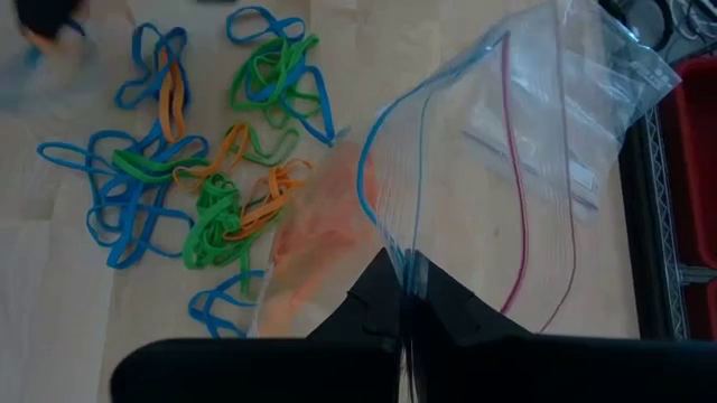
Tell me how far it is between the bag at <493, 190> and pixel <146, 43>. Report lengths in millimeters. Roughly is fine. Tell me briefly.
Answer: Straight-line distance, the bag at <493, 190> to pixel <146, 43>: 326 mm.
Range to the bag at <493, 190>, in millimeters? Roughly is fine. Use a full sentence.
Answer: The image puts the bag at <493, 190> at a depth of 347 mm.
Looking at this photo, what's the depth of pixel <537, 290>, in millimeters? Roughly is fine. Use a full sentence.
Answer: In this image, the depth of pixel <537, 290> is roughly 339 mm.
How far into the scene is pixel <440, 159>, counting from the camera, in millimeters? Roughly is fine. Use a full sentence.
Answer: Looking through the camera, pixel <440, 159> is about 338 mm away.
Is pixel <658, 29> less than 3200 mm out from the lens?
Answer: yes
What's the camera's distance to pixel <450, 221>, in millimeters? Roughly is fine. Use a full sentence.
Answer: The depth of pixel <450, 221> is 329 mm.
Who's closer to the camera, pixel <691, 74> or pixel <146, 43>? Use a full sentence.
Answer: From the camera's viewpoint, the closer of pixel <691, 74> and pixel <146, 43> is pixel <146, 43>.
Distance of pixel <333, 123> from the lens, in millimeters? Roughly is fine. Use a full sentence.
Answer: The z-distance from the camera to pixel <333, 123> is 316 mm.
